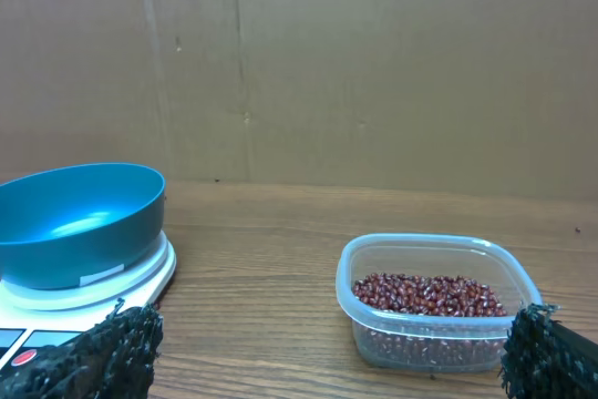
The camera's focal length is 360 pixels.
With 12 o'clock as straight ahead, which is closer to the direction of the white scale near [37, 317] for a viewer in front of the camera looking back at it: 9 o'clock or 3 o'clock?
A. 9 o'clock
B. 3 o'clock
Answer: B. 3 o'clock
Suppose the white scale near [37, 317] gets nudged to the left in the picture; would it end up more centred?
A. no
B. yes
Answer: A. no
